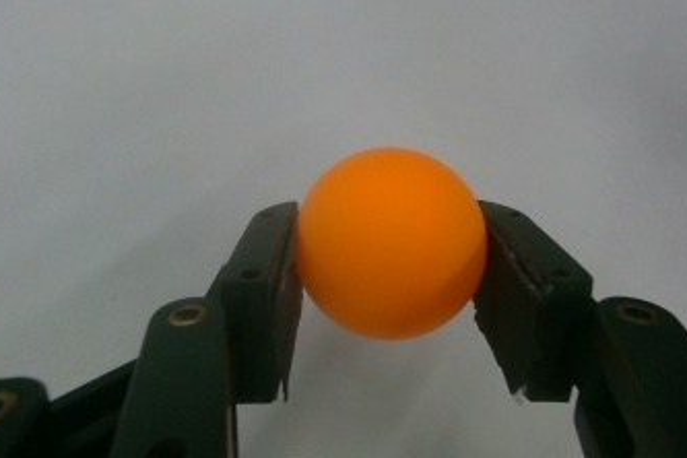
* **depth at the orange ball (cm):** 6.8
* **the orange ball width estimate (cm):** 3.3
